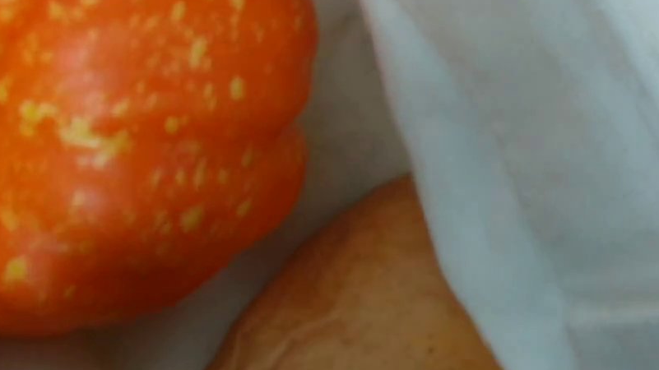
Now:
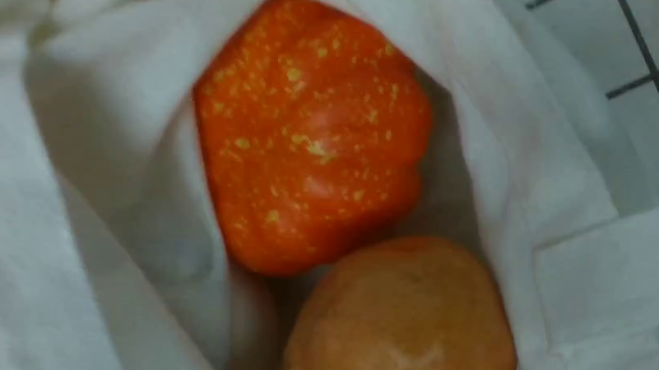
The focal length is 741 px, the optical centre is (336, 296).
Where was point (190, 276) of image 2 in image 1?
out of view
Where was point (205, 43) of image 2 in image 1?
out of view
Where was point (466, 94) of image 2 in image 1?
[396, 3]
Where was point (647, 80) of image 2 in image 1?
out of view
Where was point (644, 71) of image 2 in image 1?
out of view
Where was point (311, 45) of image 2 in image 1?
out of view
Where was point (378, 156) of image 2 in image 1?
[218, 134]
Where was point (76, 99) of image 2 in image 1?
out of view
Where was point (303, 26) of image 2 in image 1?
out of view
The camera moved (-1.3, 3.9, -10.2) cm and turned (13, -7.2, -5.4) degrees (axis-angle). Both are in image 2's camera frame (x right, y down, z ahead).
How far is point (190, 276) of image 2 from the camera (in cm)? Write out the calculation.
In image 1: out of view, so can't triangulate
Depth: about 21.0 cm
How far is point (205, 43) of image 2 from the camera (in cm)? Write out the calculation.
In image 1: out of view, so can't triangulate
Depth: about 18.9 cm
